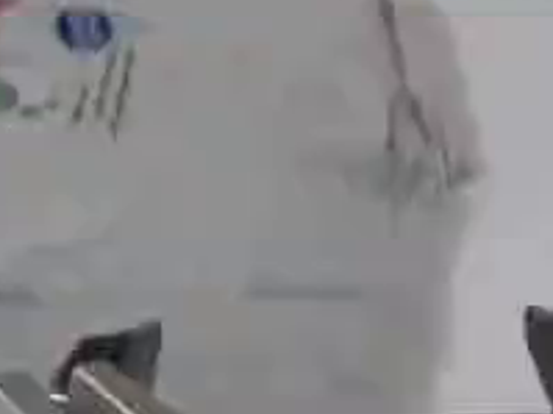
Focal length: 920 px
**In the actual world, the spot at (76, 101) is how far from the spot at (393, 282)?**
around 19.4 centimetres

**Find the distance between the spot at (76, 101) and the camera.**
around 46.6 centimetres

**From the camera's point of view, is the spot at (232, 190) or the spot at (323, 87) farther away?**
the spot at (323, 87)

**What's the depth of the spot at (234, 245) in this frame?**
around 38.0 centimetres

